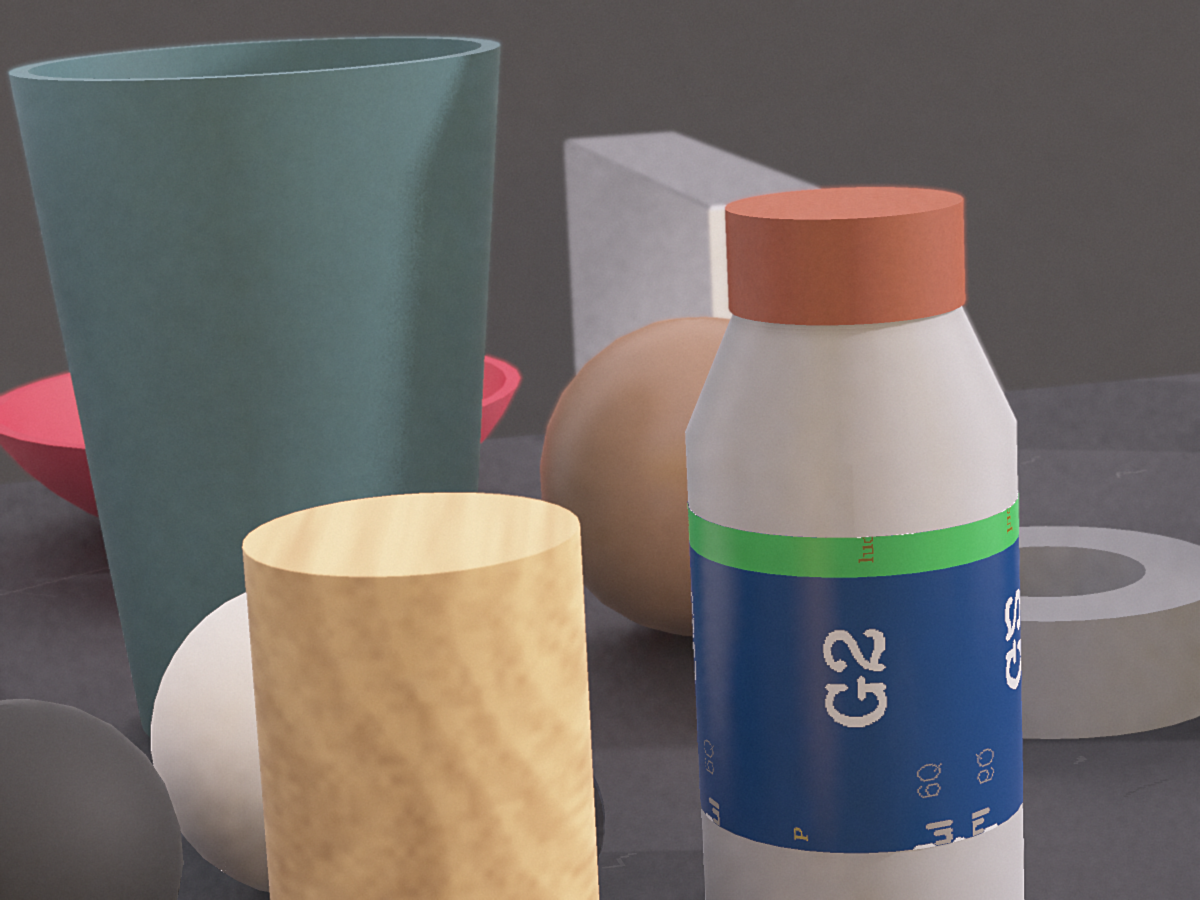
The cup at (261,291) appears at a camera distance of 16 inches.
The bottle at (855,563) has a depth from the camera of 13 inches.
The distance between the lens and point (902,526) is 13 inches.
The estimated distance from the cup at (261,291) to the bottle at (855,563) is 5 inches.
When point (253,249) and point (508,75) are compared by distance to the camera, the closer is point (253,249).
